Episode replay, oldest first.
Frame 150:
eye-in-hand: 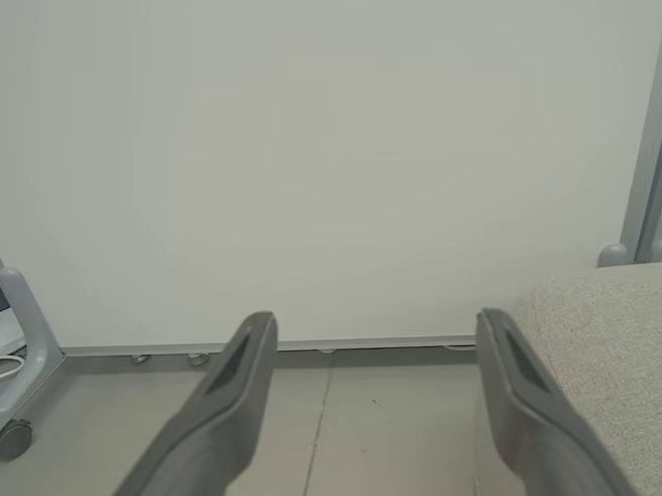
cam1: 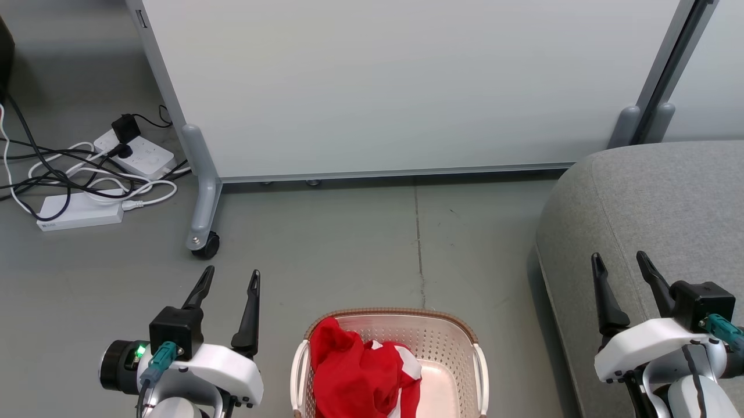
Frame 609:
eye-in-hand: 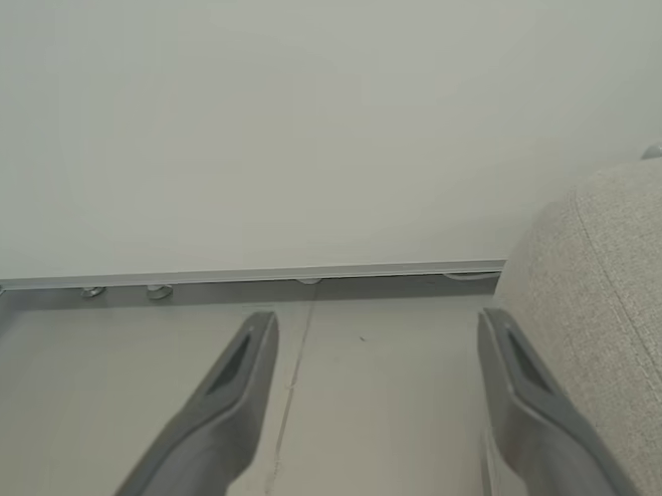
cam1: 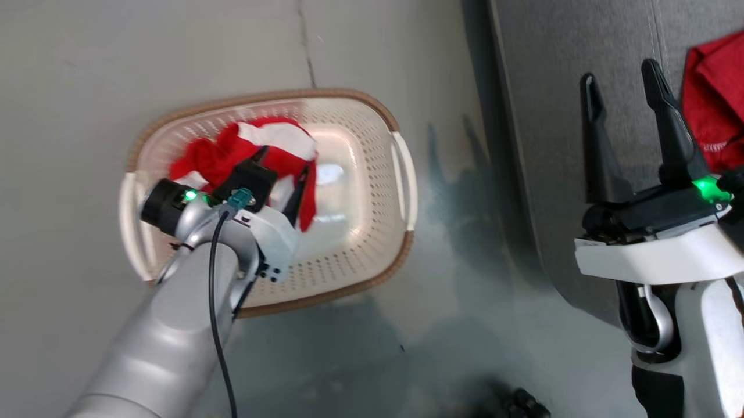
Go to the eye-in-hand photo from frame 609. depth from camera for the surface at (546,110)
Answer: Maybe 0.556m.
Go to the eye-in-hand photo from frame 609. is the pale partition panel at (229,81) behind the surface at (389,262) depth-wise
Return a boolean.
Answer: False
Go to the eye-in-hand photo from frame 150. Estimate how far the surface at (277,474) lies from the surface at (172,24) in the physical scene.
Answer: About 0.613m, straight-line.
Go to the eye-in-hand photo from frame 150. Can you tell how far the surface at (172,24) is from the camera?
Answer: The surface at (172,24) sits about 0.630m away.
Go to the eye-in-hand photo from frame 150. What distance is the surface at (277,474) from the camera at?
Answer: About 0.697m.
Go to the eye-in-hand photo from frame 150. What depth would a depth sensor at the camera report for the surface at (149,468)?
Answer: Roughly 0.071m from the viewpoint.
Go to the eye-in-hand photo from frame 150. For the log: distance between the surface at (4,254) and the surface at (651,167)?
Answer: 0.979m or so.
